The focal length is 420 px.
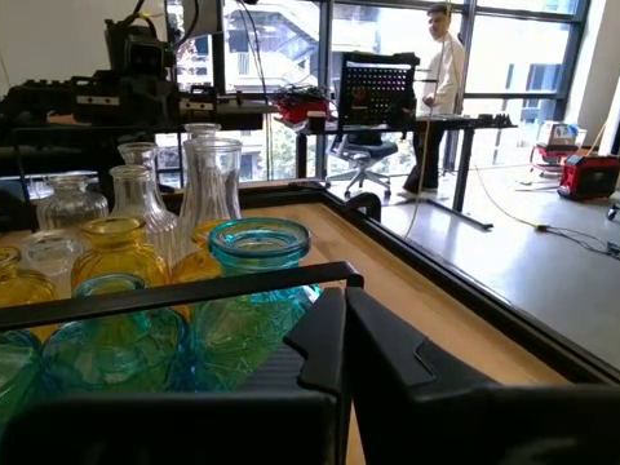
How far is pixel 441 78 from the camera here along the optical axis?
12.701 feet

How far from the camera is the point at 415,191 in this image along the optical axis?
12.695ft

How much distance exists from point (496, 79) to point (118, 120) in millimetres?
4703

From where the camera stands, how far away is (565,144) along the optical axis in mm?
4713

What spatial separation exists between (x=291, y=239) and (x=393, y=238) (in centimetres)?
44.8

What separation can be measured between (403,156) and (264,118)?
306.0cm

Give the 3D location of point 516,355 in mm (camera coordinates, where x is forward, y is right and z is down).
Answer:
(386, 189, 113)

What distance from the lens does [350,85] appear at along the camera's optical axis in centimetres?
248.7

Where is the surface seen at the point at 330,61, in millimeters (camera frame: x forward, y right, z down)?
(3771, 178, -1528)

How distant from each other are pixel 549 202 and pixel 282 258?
4.372 meters

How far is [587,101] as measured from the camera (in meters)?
4.539

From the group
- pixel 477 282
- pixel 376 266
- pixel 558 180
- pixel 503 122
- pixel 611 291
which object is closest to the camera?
pixel 477 282

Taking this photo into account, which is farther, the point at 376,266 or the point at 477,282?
the point at 376,266

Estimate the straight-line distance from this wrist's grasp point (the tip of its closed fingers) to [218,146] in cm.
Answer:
23.6

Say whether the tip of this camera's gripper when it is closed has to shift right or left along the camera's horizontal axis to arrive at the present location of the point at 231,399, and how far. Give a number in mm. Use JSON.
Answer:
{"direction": "left", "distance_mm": 16}

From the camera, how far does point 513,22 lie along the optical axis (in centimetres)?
425.8

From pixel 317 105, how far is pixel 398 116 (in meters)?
0.524

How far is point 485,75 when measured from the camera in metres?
4.371

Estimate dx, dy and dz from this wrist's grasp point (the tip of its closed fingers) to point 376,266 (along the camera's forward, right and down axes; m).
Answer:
(0.447, 0.078, 0.026)

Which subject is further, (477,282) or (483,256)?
(483,256)

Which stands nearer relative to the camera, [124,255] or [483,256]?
[124,255]

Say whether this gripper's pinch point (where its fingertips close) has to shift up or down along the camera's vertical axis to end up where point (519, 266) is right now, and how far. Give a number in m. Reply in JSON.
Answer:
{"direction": "down", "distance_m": 0.197}

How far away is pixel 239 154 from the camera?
0.335 m

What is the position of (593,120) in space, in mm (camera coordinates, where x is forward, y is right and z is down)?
(4609, 3101, -1222)

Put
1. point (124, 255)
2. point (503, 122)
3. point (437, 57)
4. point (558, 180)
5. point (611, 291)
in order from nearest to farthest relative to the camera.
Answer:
1. point (124, 255)
2. point (611, 291)
3. point (503, 122)
4. point (437, 57)
5. point (558, 180)

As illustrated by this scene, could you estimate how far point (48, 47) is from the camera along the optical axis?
8.856ft

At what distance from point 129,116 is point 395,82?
2331 millimetres
